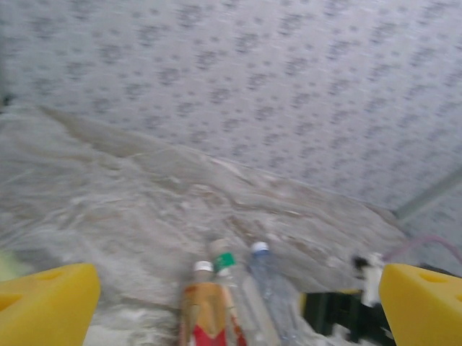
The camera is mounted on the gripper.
Laterally, the bottle seen at 254,329 lies away from the gripper tips by 3 cm to the right.
The gripper, to aim squarely at the bottle seen at 254,329, must move in the image down.
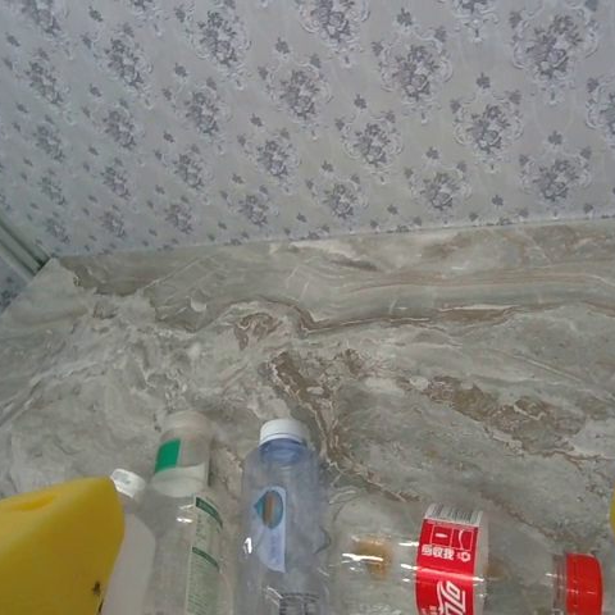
Laterally, the red-labelled bottle seen at 406,557 lies away from the gripper tips by 3 cm to the right.
The gripper, to aim squarely at the red-labelled bottle seen at 406,557, must move in the image down.
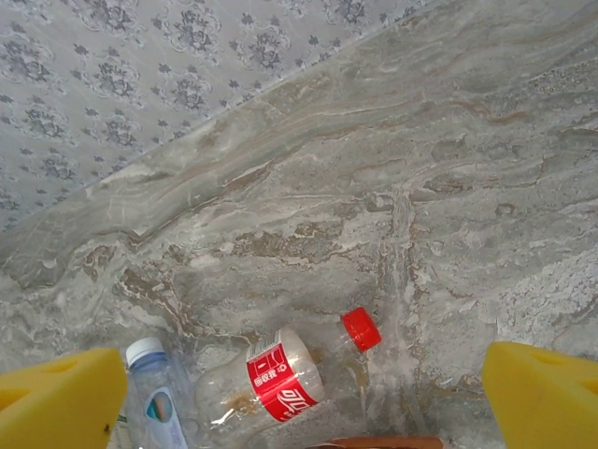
Laterally, the red bottle cap seen at 360,325 lies away from the gripper tips by 4 cm to the right.
